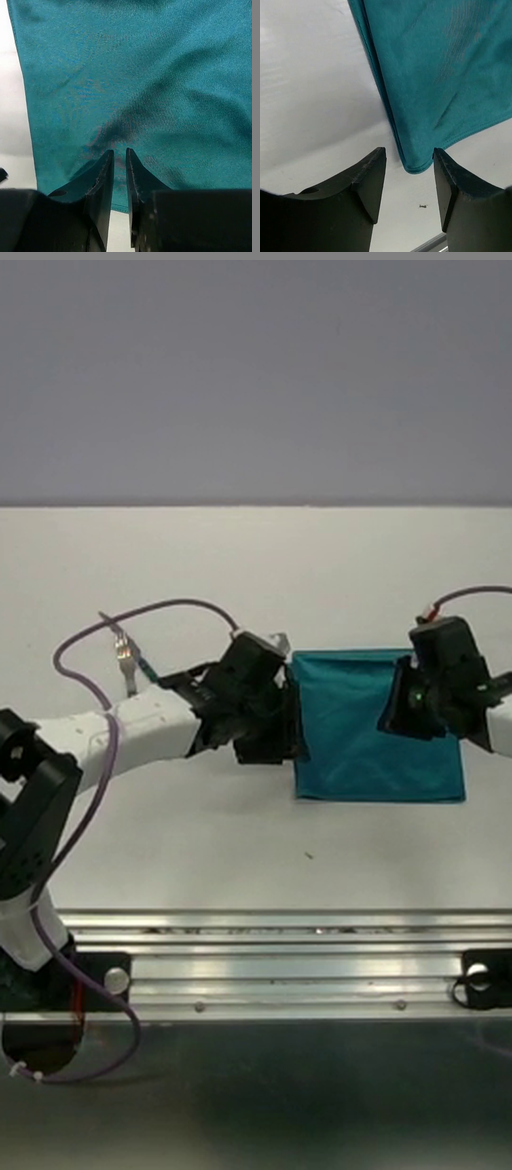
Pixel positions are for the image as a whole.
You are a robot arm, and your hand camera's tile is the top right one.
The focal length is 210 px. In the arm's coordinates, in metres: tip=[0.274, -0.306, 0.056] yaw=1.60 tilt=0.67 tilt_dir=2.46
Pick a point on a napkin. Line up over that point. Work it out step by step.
Napkin: at (468, 78)
Spot straight below the gripper: (388, 129)
Gap right in the picture ≈ 0.086 m
Gap up in the picture ≈ 0.040 m
Picture right, in the arm's axes = (cos(yaw), sin(yaw)) = (cos(1.60), sin(1.60)) = (-0.029, 1.000)
Picture up, in the arm's axes = (-sin(yaw), cos(yaw)) = (-1.000, -0.029)
Move = gap right × picture right + gap up × picture up = 0.086 × (-0.029, 1.000) + 0.040 × (-1.000, -0.029) = (-0.042, 0.085) m
Target = tip + move = (0.274, -0.306) + (-0.042, 0.085) = (0.232, -0.221) m
Distance to move = √((-0.042)² + 0.085²) = 0.095 m
Lined up before moving (within 0.02 m)? 0.095 ≥ 0.02, so no
